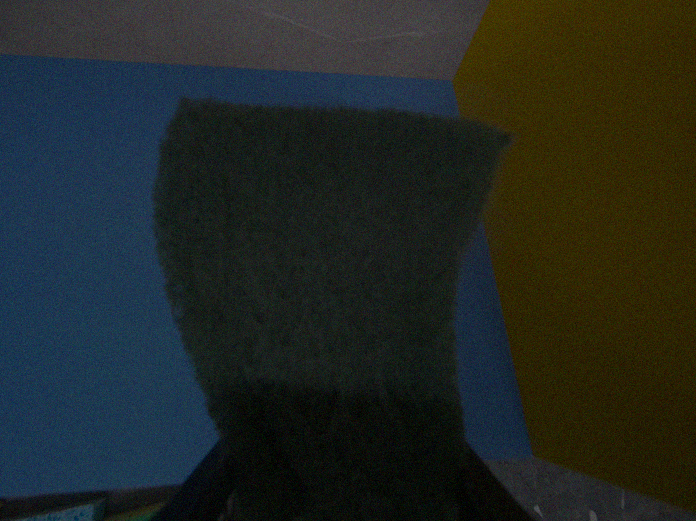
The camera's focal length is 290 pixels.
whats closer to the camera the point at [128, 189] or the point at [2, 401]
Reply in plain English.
The point at [128, 189] and the point at [2, 401] differ in depth, and the closer of them is the point at [2, 401].
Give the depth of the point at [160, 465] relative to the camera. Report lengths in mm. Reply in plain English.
Along the camera's viewing axis, the point at [160, 465] is 109 millimetres out.
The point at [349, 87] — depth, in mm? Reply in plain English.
Seen from the camera, the point at [349, 87] lies at a depth of 181 millimetres.
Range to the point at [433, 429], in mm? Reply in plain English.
The point at [433, 429] is at a depth of 69 millimetres.
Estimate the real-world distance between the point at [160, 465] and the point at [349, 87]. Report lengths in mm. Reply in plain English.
As the crow flies, the point at [160, 465] to the point at [349, 87] is 200 millimetres.
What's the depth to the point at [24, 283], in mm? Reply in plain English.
The camera sees the point at [24, 283] at a depth of 124 millimetres.
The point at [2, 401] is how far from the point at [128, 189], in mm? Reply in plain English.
The point at [128, 189] and the point at [2, 401] are 93 millimetres apart.
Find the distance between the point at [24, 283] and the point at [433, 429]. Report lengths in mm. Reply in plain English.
Going straight from the point at [24, 283] to the point at [433, 429] covers 172 millimetres.
